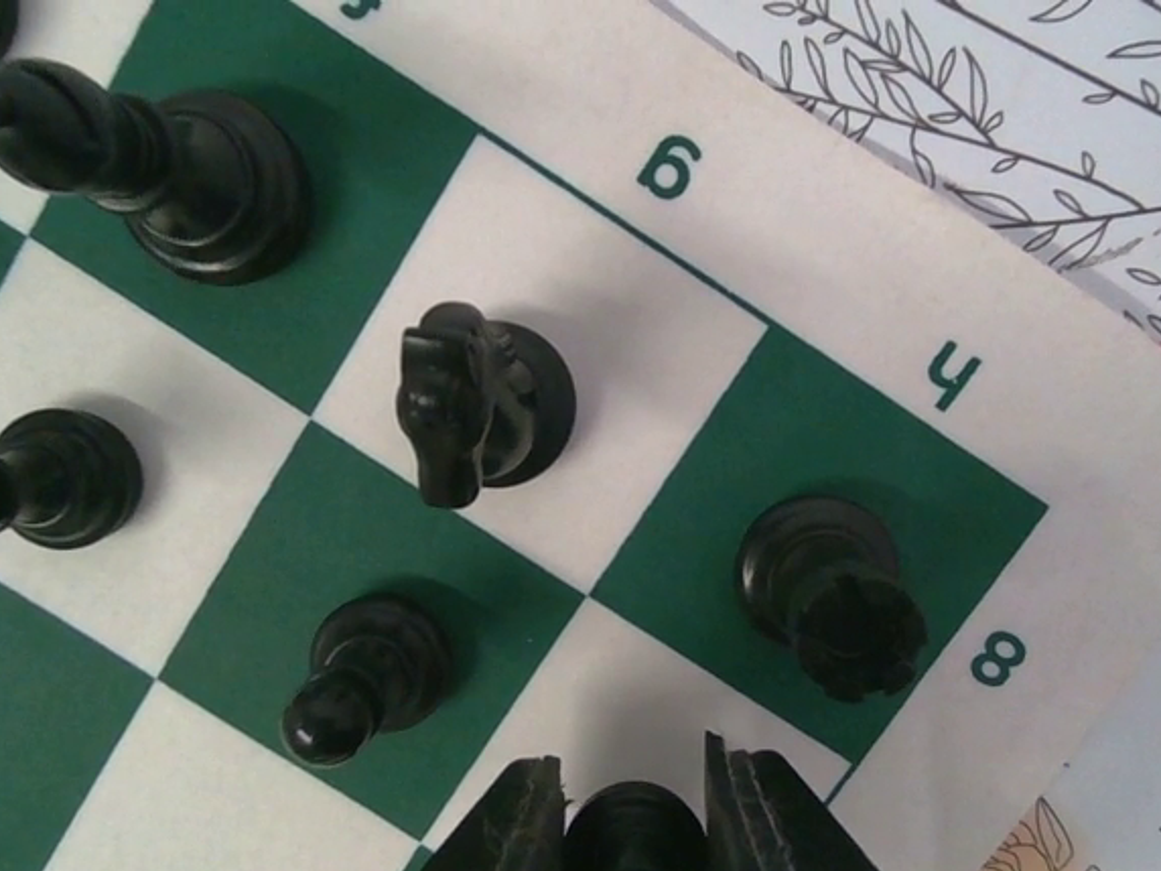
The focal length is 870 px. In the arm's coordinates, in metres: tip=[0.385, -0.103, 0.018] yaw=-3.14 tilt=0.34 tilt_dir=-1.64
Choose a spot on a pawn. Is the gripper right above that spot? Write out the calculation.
Pawn: at (632, 863)
Spot straight below the gripper: (652, 804)
Offset right in the picture ~ -0.002 m
Offset up in the picture ~ -0.003 m
Picture right, in the arm's axes = (cos(yaw), sin(yaw)) = (cos(-3.14), sin(-3.14)) = (-1.000, -0.002)
Picture up, in the arm's axes = (-sin(yaw), cos(yaw)) = (0.002, -1.000)
Move = offset right * picture right + offset up * picture up = -0.002 * (-1.000, -0.002) + (-0.003) * (0.002, -1.000) = (0.002, 0.003) m
Goal = tip + move = (0.385, -0.103) + (0.002, 0.003) = (0.387, -0.100) m
Length of the move = sqrt(0.002**2 + 0.003**2) = 0.004 m
Lined up (within 0.02 m)? 0.004 < 0.02, so yes
